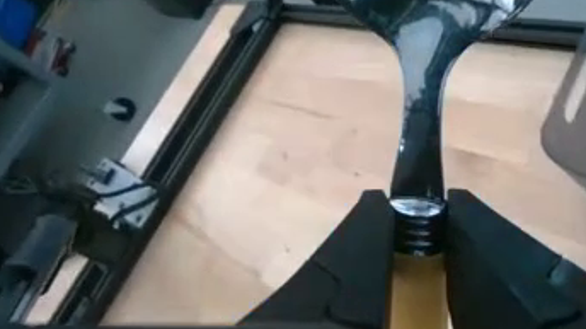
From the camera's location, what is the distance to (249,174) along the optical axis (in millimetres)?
660

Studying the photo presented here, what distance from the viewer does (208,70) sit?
2.610 ft

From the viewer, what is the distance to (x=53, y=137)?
11.312ft

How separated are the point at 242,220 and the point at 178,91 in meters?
0.31

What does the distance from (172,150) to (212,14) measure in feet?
7.68

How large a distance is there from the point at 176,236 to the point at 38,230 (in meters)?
0.37

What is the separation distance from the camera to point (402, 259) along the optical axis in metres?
0.10

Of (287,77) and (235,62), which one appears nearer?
(287,77)

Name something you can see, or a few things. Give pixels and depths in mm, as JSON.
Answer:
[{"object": "orange-handled spoon", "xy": [426, 12], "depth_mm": 94}]

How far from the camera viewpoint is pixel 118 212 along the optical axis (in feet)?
2.42

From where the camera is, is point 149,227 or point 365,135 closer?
point 365,135

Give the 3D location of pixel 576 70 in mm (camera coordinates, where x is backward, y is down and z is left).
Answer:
(-429, -77, -235)

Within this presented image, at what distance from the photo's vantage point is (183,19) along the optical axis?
10.232 feet

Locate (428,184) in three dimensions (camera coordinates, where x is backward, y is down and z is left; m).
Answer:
(-0.097, 0.004, -0.024)

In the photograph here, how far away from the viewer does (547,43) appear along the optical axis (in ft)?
1.51

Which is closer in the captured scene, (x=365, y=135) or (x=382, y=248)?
(x=382, y=248)

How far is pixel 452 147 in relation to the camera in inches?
19.20

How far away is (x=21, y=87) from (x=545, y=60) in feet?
10.79
